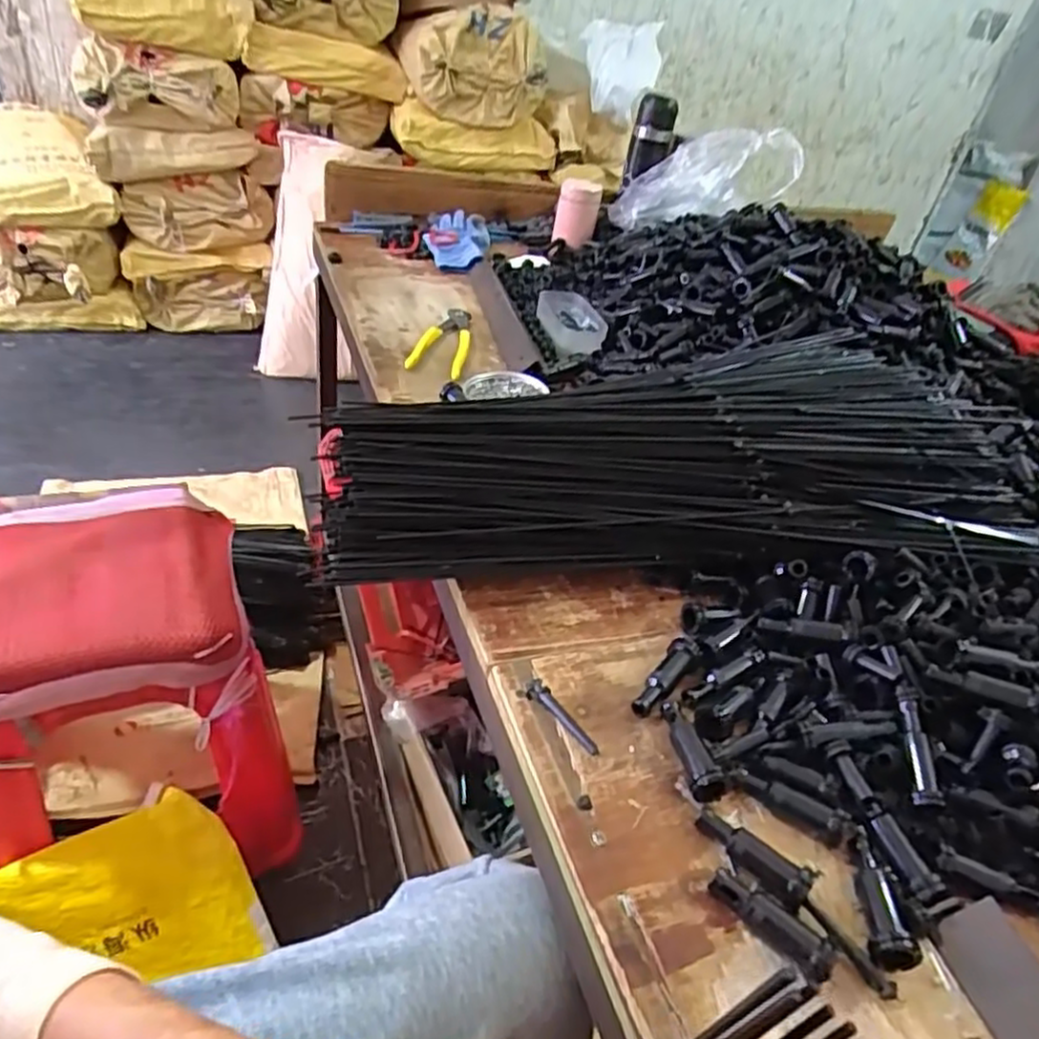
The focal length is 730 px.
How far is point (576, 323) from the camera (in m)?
0.917
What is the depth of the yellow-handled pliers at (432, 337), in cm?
86.4
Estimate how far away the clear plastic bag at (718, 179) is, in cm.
112.8
